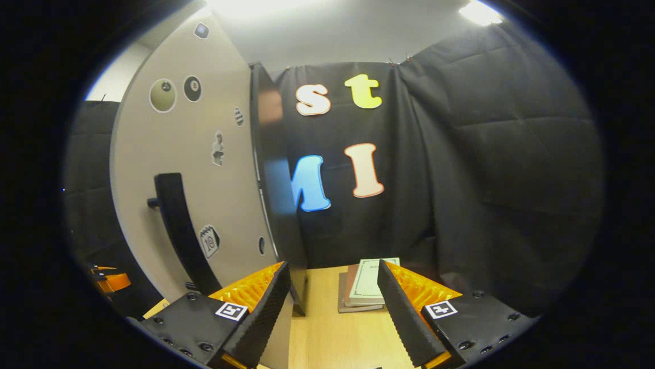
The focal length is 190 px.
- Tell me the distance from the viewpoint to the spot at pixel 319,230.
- about 33.9 in
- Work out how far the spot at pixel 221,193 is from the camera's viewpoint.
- about 9.2 in
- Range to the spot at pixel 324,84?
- about 34.8 in
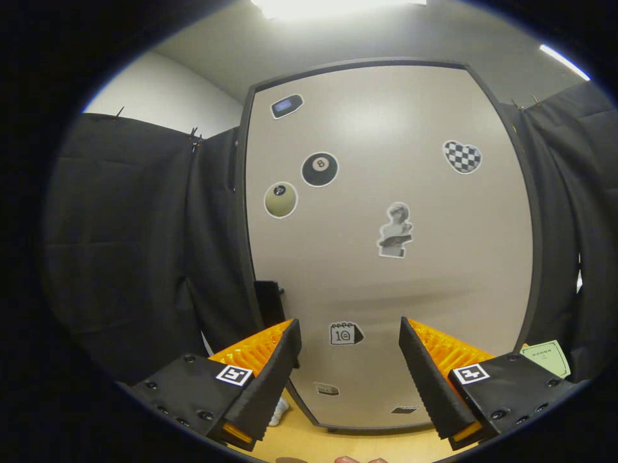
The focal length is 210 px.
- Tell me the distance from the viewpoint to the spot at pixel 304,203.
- about 9.3 in
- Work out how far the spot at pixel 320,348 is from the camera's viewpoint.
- about 9.3 in
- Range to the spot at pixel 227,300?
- about 36.8 in
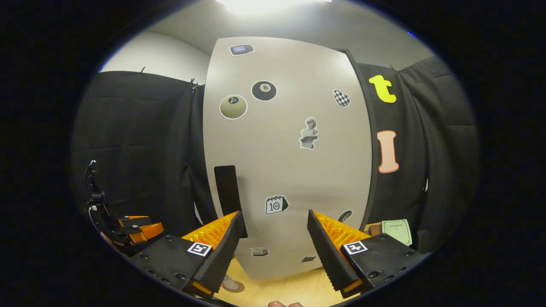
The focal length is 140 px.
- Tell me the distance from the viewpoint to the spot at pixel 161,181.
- about 22.6 in
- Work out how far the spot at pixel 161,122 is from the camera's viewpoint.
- about 23.4 in
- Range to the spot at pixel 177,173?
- about 26.4 in
